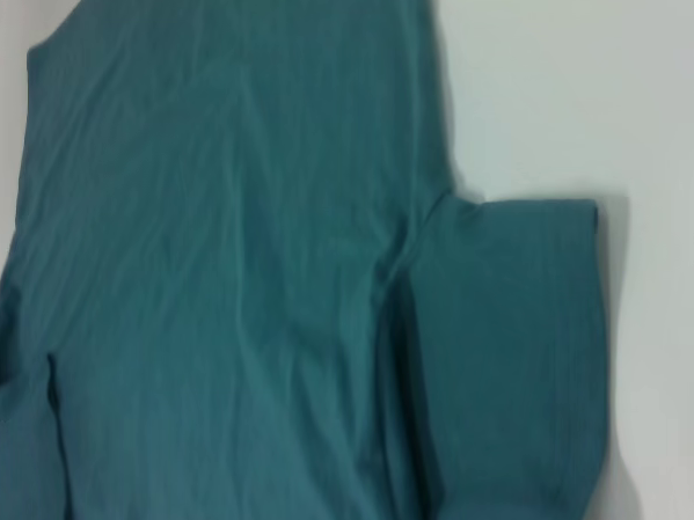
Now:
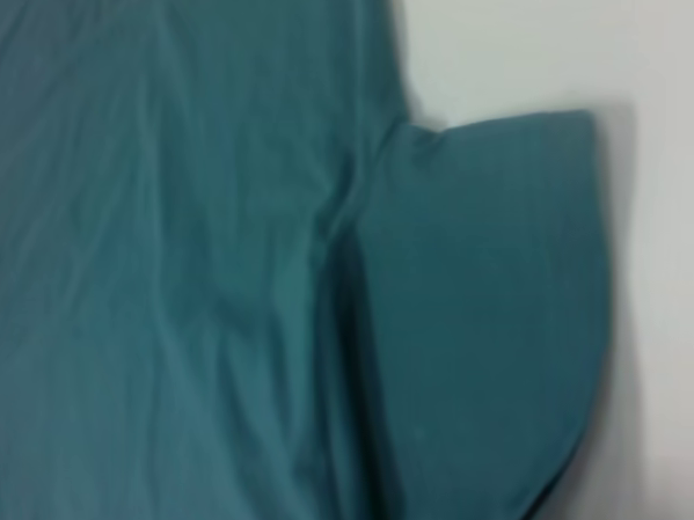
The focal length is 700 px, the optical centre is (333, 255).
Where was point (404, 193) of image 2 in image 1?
[449, 251]
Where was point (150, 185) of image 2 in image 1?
[233, 227]
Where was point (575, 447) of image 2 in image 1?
[575, 455]
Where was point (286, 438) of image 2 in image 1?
[350, 441]
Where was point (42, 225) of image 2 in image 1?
[135, 253]
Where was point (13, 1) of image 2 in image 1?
[105, 52]
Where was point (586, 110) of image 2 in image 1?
[592, 199]
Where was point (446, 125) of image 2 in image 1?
[483, 199]
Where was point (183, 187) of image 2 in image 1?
[263, 230]
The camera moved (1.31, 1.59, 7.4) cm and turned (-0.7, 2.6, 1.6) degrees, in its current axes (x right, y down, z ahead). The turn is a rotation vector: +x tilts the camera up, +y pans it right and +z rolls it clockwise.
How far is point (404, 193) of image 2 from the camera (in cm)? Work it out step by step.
Match in image 1: (449, 251)
Lens distortion: small
Corrected for the turn = (449, 251) rotated by (0.7, -2.6, -1.6) degrees = (416, 240)
Shift in y = 240 - 193 = 47 px
Pixels from centre = 240 - 255 = -15 px
Depth = (focal length * move down - pixels from centre * move ahead) / shift = (700 * 1.59 - (-15) * 7.4) / 47 = (1113 - (-111)) / 47 = 1224 / 47 = 26.0 cm
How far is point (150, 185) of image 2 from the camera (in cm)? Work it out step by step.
Match in image 1: (233, 227)
Lens distortion: small
Corrected for the turn = (233, 227) rotated by (0.7, -2.6, -1.6) degrees = (199, 221)
Shift in x = 199 - 150 = 49 px
Pixels from centre = 199 - 333 = -134 px
Depth = (focal length * move right - pixels from centre * move ahead) / shift = (700 * 1.31 - (-134) * 7.4) / 49 = (917 - (-991.6)) / 49 = 1908.6 / 49 = 39.0 cm
